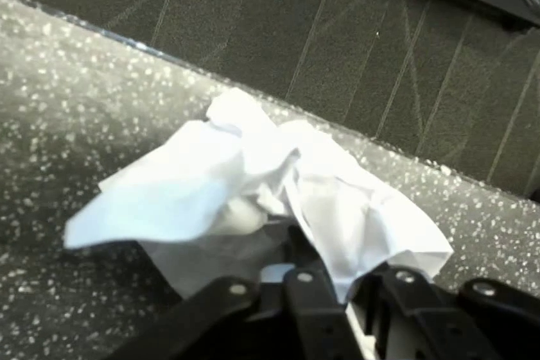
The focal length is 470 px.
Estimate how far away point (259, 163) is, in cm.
14.6
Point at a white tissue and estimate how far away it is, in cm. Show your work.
Location: (242, 172)
Endpoints: (131, 164), (433, 223)
Size in the image = √((433 - 131)² + (223 - 164)²) = 308 px
True size ≈ 9.8 cm
Depth = focal length × true size / size in the image = 470 × 9.8 / 308 = 15.0 cm
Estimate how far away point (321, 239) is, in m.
0.141
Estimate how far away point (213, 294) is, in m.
0.117
